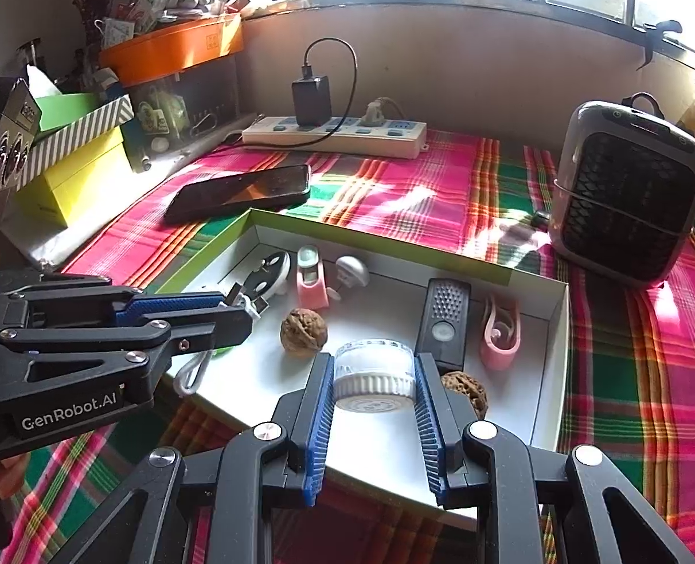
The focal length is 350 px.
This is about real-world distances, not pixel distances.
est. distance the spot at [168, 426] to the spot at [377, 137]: 37 centimeters
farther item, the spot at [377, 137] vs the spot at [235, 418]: The spot at [377, 137]
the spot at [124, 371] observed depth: 9 centimeters
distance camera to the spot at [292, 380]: 20 centimeters
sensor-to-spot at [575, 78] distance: 36 centimeters
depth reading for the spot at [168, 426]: 18 centimeters
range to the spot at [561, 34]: 33 centimeters
